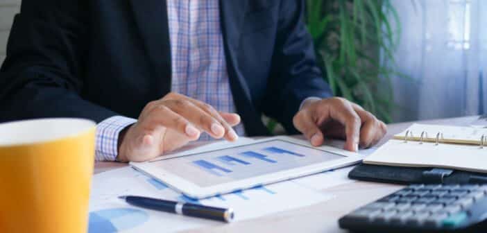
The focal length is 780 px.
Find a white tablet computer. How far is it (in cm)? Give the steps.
Location: (245, 166)
Edges: (135, 168), (356, 153)
Apparent size = √((356 − 135)² + (168 − 153)²) = 222 px
Physical size ≈ 28.2 cm
Distance = focal length × physical size ÷ apparent size = 780 × 28.2 ÷ 222 = 99.1 cm
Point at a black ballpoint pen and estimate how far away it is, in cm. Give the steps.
Location: (181, 208)
Edges: (118, 197), (232, 216)
Apparent size = √((232 − 118)² + (216 − 197)²) = 116 px
Physical size ≈ 12.2 cm
Distance = focal length × physical size ÷ apparent size = 780 × 12.2 ÷ 116 = 82.0 cm
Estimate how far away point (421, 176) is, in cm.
89.9
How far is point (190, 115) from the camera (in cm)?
103.0
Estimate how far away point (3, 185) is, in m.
0.69
